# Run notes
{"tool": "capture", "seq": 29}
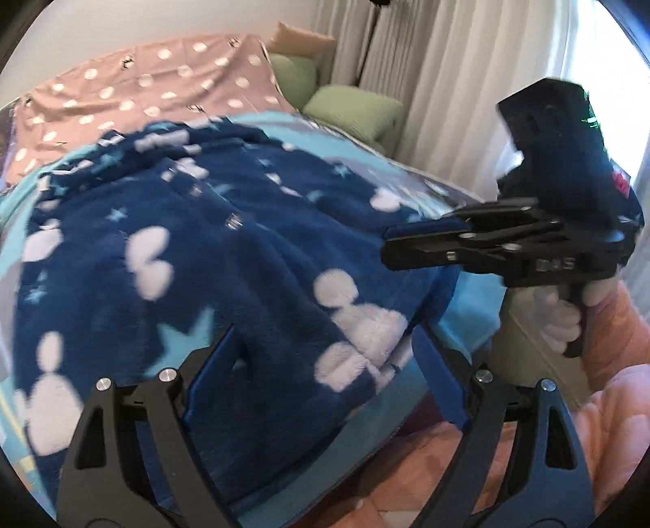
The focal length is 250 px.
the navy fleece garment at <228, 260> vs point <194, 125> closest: the navy fleece garment at <228, 260>
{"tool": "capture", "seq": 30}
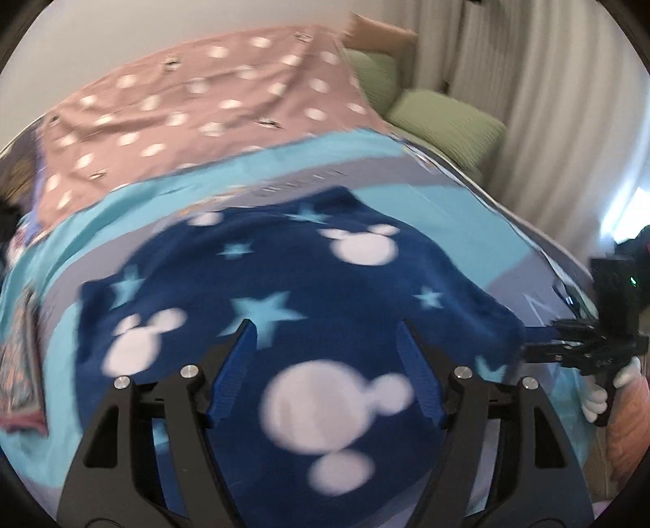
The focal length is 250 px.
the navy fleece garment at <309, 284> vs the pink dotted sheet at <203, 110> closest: the navy fleece garment
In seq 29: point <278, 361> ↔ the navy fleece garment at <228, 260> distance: 6.9 centimeters
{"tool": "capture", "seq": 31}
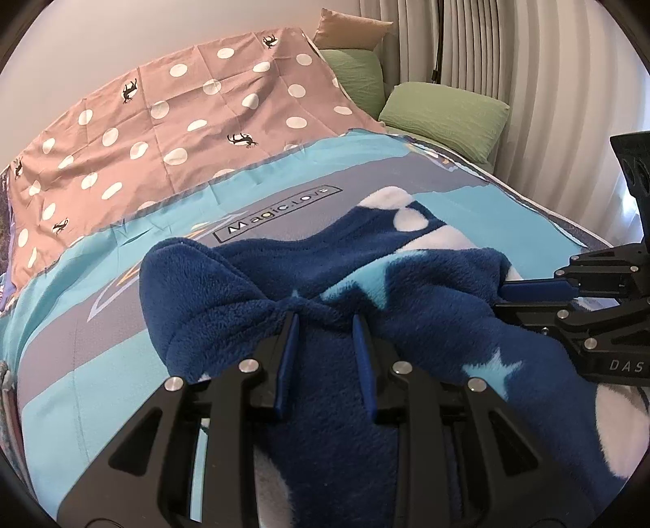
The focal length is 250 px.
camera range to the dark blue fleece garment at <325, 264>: 15.3 centimeters
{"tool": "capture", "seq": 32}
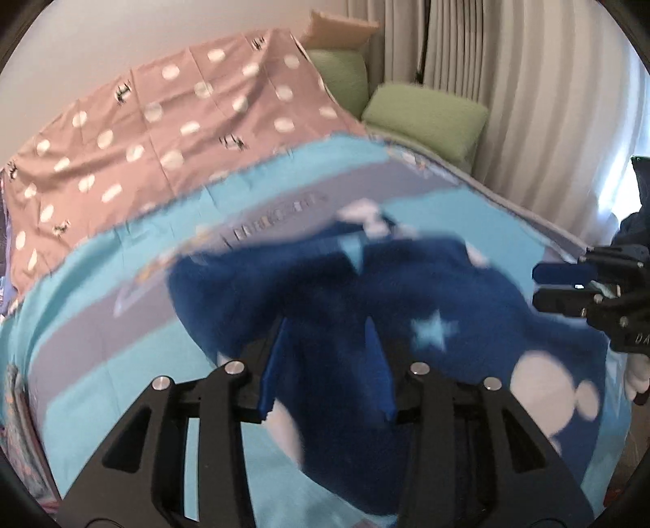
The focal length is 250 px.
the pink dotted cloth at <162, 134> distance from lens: 62.4 centimeters
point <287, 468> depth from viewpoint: 12.7 centimeters
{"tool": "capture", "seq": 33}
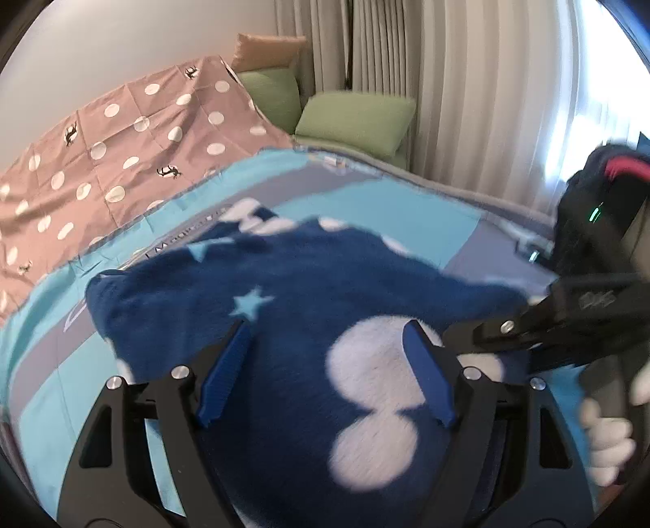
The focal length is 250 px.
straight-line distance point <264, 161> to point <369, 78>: 78.8 centimeters
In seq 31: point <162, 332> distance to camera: 9.9 centimeters
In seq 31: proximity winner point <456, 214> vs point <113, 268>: point <456, 214>
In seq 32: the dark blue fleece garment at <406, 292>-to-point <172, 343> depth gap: 3.9 centimeters
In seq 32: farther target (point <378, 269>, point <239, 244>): point <239, 244>
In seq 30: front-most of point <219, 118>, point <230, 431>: point <230, 431>
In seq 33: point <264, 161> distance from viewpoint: 65.6 centimeters
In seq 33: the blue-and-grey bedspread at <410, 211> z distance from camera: 42.0 centimeters
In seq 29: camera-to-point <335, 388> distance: 10.7 centimeters
